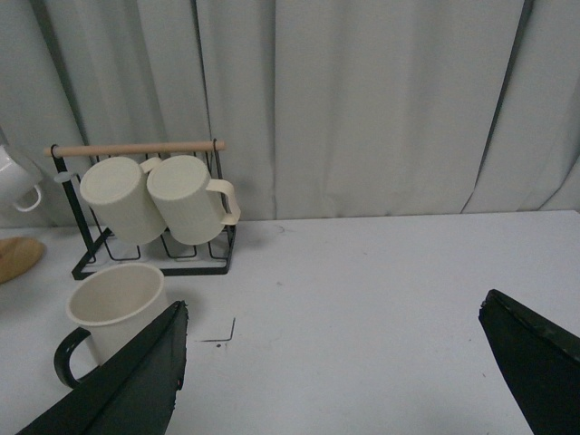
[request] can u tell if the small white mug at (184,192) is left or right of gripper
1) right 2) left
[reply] 2
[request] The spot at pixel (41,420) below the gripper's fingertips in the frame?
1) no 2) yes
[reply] 2
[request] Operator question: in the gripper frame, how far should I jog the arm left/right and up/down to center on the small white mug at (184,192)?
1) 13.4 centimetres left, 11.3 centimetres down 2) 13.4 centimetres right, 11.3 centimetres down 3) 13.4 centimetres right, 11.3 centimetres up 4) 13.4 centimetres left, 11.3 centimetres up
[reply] 1
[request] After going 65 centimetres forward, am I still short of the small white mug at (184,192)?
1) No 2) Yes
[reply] 1
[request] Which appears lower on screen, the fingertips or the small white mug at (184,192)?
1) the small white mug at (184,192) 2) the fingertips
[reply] 2
